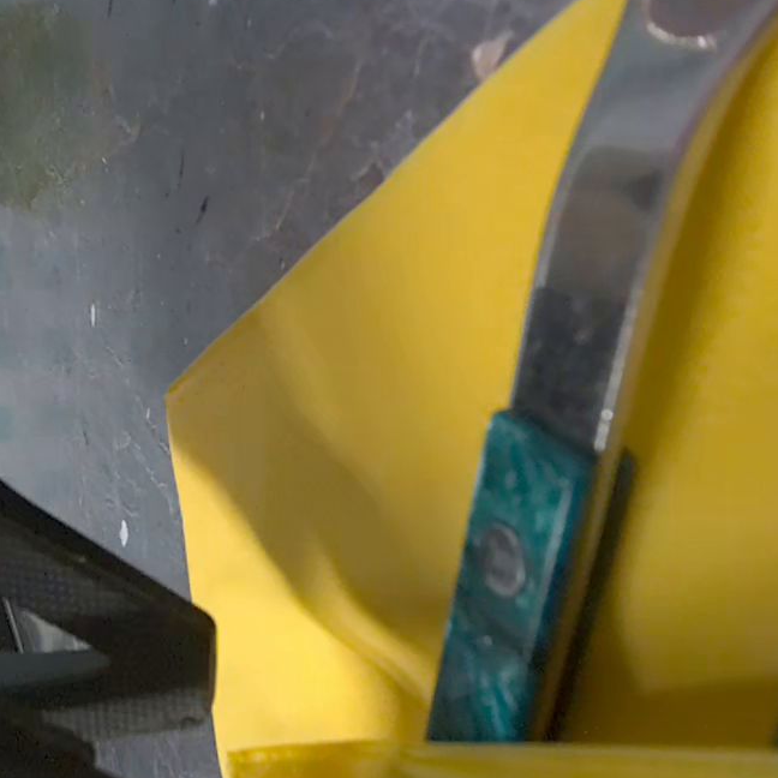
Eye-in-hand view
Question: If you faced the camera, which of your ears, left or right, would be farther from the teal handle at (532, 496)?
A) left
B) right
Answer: B

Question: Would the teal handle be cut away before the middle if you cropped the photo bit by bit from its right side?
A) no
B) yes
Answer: B

